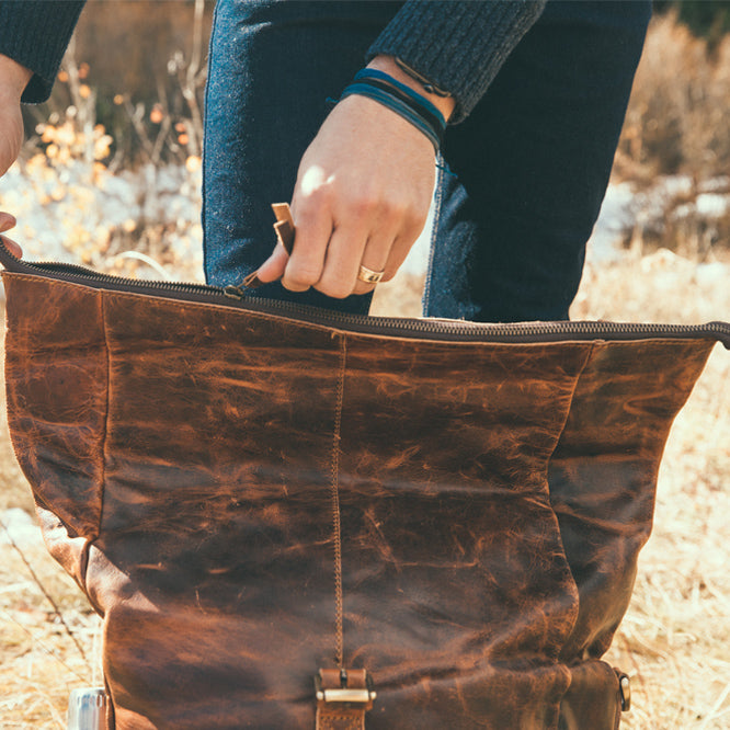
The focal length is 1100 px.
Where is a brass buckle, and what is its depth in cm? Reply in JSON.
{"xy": [345, 692], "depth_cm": 68.9}
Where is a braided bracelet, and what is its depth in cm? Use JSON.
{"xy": [399, 102], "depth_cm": 65.0}
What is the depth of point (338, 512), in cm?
74.0
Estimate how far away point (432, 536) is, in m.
0.748
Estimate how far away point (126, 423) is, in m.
0.730
